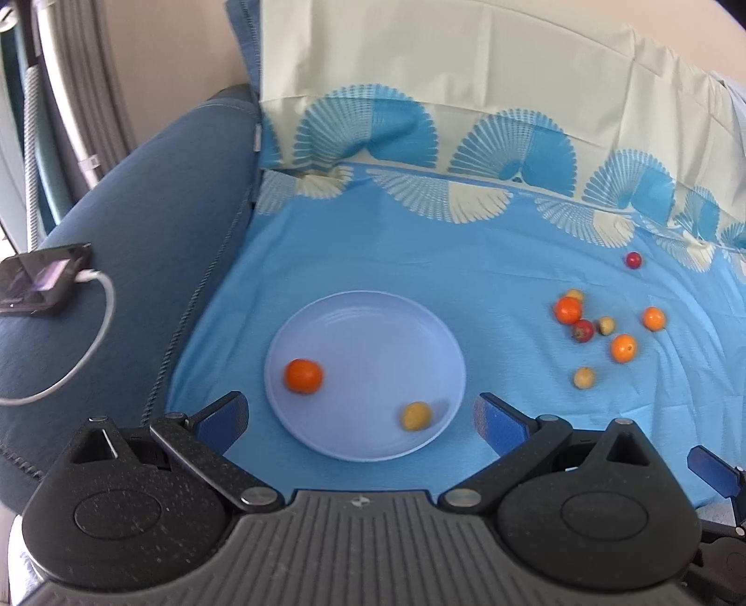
<question>If the orange at [304, 375] were moved halfway toward the small yellow-brown fruit at [583, 379], would it then be right of the small yellow-brown fruit at [583, 379] in the camera's view? Format: JSON</question>
<answer>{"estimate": "no"}</answer>
<question>Answer true or false: the small yellow-brown fruit at [583, 379] is to the right of the orange at [304, 375]. Format: JSON</question>
<answer>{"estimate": "true"}</answer>
